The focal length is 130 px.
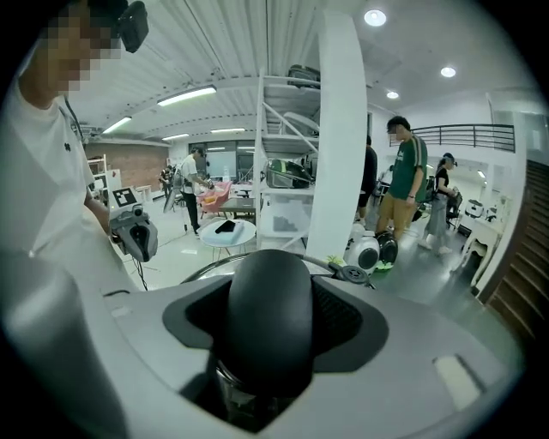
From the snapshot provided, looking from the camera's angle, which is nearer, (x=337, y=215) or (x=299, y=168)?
(x=337, y=215)

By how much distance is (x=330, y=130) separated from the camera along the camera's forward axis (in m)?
0.67

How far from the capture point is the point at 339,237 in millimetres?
887

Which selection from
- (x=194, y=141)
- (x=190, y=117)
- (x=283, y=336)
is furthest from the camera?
(x=194, y=141)

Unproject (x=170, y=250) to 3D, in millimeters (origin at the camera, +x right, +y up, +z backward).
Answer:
(-1732, -586, -1773)

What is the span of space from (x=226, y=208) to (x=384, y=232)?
1.96 meters

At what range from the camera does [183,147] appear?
4980 mm

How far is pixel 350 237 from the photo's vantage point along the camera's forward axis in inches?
41.91

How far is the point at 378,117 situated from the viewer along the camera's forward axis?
4.14 metres

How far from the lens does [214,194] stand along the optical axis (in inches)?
118.27

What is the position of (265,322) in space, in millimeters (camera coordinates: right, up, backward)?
(-6, -71, -71)

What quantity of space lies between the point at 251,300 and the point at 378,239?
55.92 inches

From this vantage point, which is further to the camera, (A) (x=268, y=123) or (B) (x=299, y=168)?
(A) (x=268, y=123)

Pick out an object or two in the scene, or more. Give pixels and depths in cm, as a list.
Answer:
- white pillar (338,138): 67.4 cm

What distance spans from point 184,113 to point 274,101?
372.5 centimetres

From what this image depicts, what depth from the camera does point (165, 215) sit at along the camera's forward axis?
306.6cm

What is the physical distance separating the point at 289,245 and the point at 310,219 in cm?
32.9

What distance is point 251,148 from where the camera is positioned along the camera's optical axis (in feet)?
17.85
